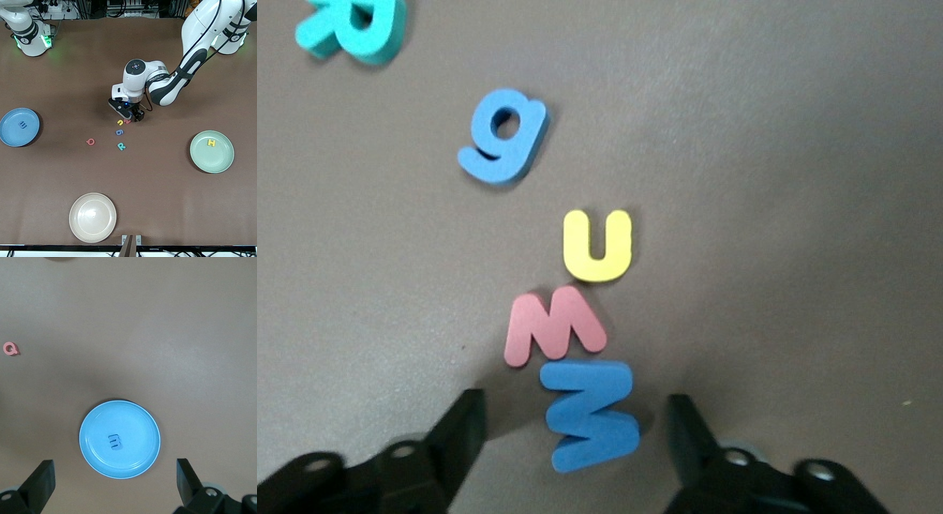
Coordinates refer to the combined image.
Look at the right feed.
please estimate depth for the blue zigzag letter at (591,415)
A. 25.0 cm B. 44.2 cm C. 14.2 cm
C
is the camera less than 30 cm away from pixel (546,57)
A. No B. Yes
B
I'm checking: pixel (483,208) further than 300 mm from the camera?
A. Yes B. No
B
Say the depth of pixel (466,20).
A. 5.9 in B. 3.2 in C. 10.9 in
A
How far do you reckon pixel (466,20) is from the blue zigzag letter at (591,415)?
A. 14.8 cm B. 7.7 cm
A
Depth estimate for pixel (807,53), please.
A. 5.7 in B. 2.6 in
A
